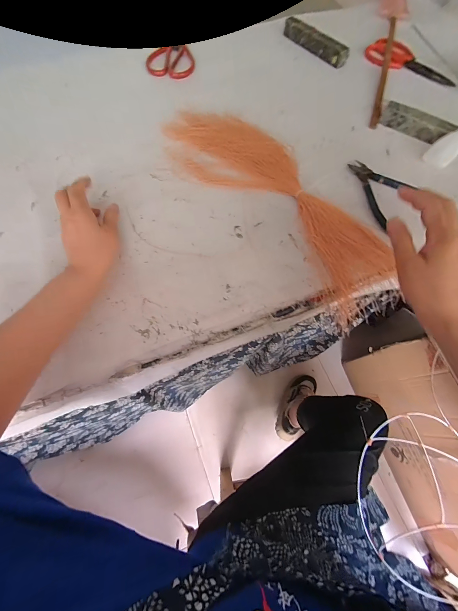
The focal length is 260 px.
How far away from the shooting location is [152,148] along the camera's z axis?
0.478m

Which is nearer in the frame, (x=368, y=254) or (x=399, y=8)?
(x=368, y=254)

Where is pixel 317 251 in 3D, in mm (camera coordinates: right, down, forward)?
(132, -81, 387)

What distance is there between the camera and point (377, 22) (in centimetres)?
65.8

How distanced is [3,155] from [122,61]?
0.330m

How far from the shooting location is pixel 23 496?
0.665ft

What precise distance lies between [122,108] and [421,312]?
657mm

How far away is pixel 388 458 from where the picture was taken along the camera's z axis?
39.41 inches

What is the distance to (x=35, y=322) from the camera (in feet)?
0.862

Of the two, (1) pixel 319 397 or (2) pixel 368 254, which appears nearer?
(2) pixel 368 254

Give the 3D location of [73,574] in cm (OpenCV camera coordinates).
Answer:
(-10.1, 17.6, 16.9)

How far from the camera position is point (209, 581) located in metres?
0.206

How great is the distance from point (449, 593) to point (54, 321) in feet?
4.667

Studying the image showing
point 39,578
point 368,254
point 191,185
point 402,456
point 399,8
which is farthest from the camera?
point 402,456

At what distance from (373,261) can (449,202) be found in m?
0.117

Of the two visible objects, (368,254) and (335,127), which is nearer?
(368,254)

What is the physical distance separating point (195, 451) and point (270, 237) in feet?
3.011

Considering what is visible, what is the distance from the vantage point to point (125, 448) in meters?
1.021

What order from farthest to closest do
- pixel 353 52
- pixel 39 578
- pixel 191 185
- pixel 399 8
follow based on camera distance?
1. pixel 399 8
2. pixel 353 52
3. pixel 191 185
4. pixel 39 578

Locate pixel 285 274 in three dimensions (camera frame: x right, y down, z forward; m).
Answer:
(0.083, -0.046, 0.377)

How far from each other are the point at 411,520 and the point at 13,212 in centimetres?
147.1

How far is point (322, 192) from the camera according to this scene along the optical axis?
439mm

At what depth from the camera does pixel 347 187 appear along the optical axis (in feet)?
1.447
